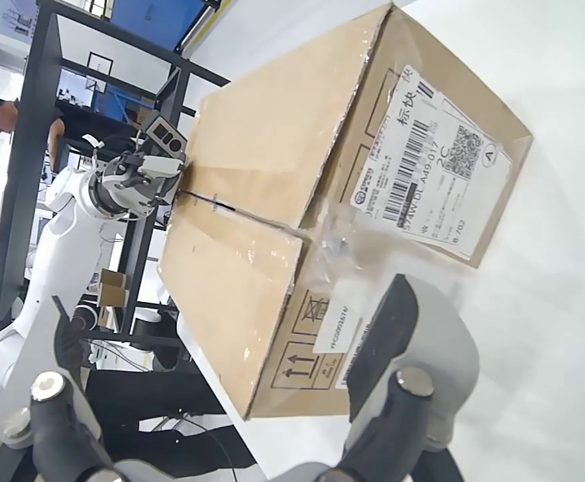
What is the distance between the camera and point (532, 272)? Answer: 23.4 cm.
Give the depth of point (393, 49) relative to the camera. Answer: 17.4 cm.
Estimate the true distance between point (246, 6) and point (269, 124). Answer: 292.6 cm.
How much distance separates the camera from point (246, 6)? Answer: 255.4 cm.
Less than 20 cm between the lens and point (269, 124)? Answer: No.
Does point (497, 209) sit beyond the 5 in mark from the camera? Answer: Yes.
